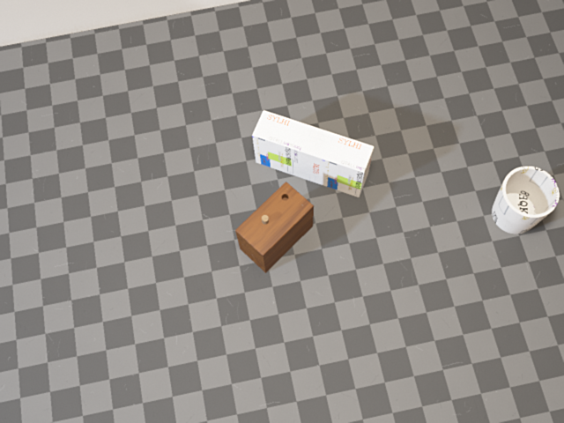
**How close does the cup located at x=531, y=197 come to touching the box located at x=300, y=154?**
0.14 m

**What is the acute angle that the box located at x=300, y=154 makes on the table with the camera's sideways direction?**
21°

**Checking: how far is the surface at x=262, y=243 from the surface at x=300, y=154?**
0.11 m

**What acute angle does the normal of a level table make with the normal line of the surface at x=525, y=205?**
0°

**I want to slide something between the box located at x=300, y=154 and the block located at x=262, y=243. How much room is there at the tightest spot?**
0.03 m

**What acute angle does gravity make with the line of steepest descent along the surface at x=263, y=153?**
0°

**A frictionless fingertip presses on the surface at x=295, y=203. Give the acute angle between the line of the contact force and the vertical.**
0°

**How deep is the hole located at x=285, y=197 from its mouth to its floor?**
0.01 m

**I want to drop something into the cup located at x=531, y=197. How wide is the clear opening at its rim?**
0.05 m

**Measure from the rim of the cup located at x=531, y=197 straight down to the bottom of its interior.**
0.05 m

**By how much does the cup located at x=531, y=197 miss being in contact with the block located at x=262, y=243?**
0.19 m

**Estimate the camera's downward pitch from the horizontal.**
68°

